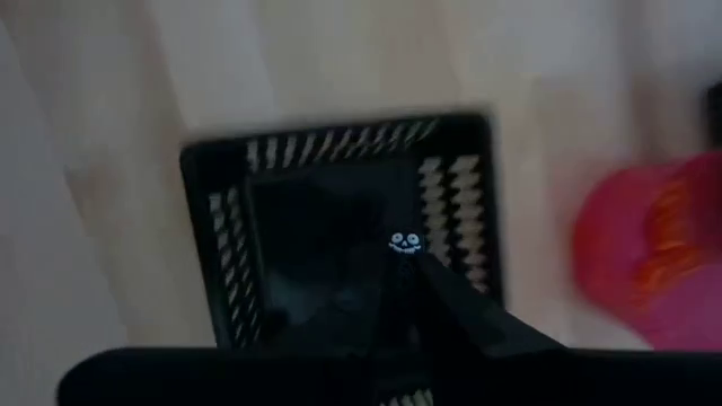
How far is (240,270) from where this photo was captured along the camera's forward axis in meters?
0.165

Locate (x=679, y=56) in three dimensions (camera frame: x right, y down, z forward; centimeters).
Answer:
(20.6, -9.7, 23.6)

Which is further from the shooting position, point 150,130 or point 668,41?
point 668,41

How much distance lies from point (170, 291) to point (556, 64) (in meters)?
0.240

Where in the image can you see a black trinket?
[403,244]

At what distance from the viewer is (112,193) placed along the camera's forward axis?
0.159 m

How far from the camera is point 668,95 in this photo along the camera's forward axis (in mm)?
237

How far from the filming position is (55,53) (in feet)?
0.487

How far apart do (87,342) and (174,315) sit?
3.7 centimetres

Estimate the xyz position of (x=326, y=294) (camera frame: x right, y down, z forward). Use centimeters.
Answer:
(-1.8, 4.4, 18.3)

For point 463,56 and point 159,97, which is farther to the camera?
point 463,56

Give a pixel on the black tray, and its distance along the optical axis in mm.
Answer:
[337, 226], 179 mm

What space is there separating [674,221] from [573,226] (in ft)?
0.167

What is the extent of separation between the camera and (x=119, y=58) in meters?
0.154

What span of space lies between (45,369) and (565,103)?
29.6cm

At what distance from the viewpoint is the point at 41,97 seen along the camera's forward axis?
5.84 inches

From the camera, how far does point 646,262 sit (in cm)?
20.6

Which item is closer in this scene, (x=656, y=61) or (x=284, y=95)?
(x=284, y=95)

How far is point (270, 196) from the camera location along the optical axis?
16.9cm
